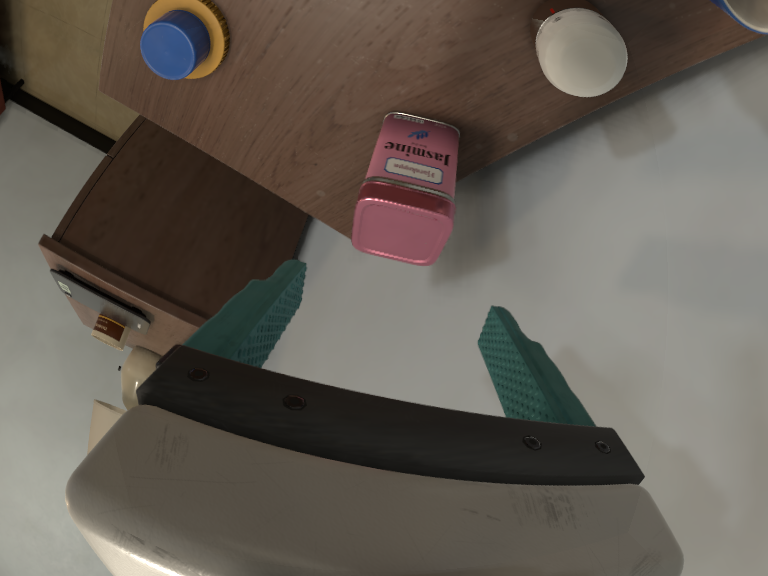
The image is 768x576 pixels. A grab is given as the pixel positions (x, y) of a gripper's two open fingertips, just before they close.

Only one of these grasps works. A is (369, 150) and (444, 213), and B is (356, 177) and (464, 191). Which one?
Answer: B

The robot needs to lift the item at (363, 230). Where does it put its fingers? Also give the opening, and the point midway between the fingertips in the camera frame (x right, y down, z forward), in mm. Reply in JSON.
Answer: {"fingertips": [[353, 192], [460, 208]], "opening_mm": 90, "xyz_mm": [19, -73, 291]}

